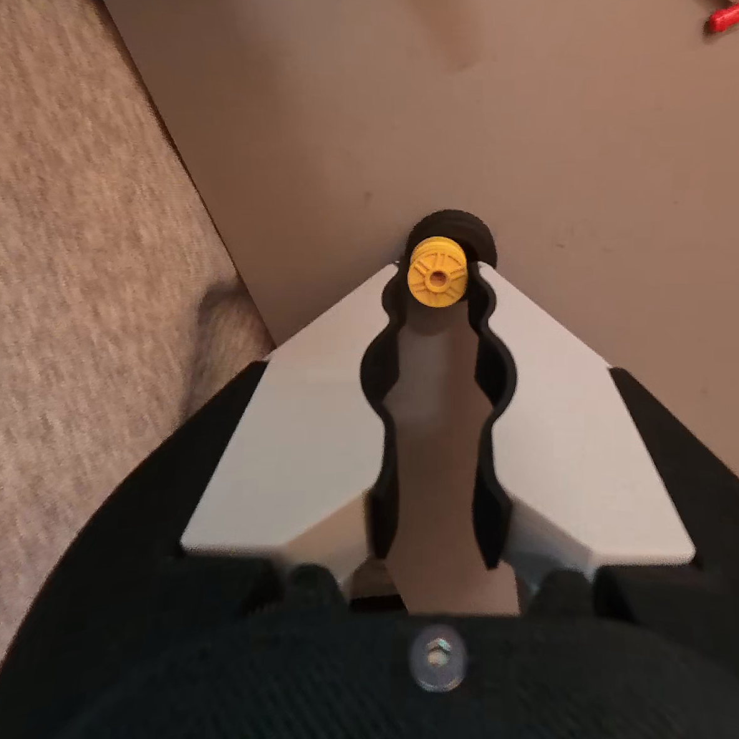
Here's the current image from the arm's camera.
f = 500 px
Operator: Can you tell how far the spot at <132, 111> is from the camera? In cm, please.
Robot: The spot at <132, 111> sits about 15.9 centimeters away.
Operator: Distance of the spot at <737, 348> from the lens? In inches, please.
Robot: About 6.7 inches from the camera.
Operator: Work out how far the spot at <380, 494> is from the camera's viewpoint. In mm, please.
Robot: 75 millimeters or so.
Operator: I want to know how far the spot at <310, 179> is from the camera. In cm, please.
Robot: Somewhere near 16.3 centimeters.
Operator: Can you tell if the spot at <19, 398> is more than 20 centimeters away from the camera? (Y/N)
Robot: N
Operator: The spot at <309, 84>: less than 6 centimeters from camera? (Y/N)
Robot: N
